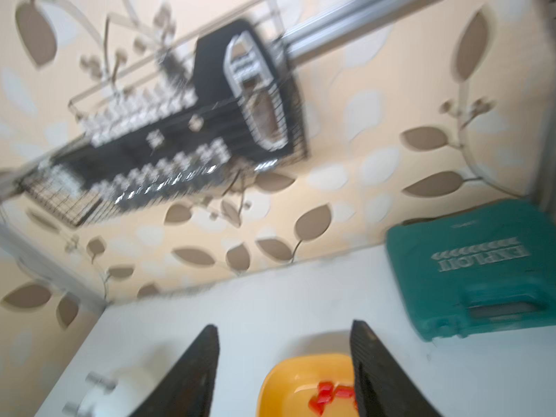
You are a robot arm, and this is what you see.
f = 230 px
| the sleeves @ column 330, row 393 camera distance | 35cm |
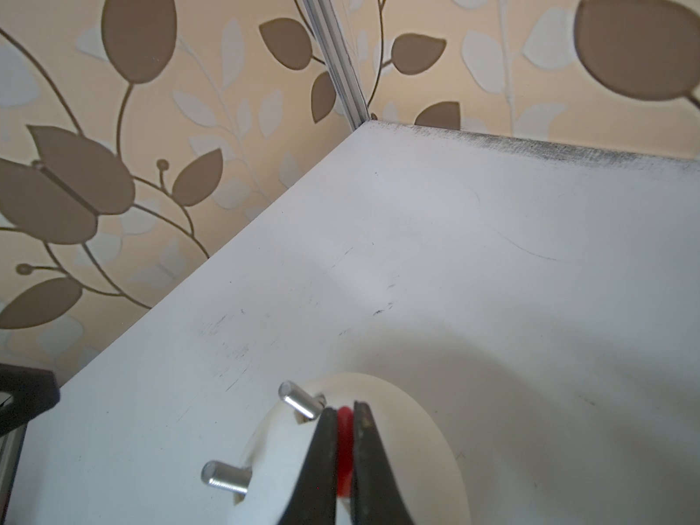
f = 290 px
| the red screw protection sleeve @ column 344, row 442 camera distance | 8cm |
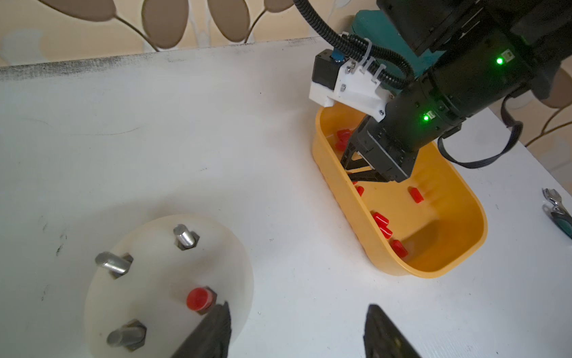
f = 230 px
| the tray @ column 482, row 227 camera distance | 27cm |
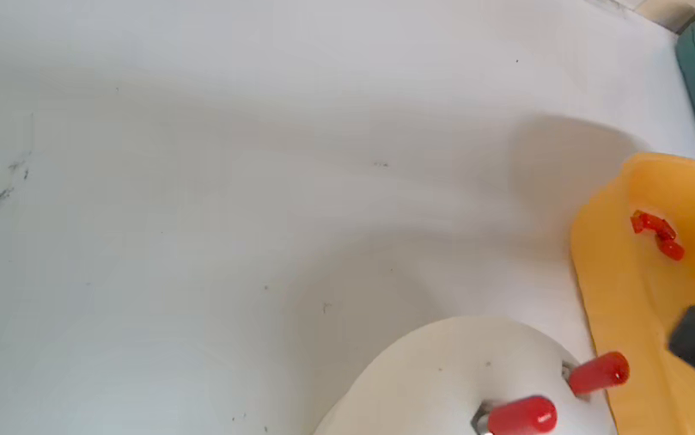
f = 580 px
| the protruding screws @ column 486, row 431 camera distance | 18cm |
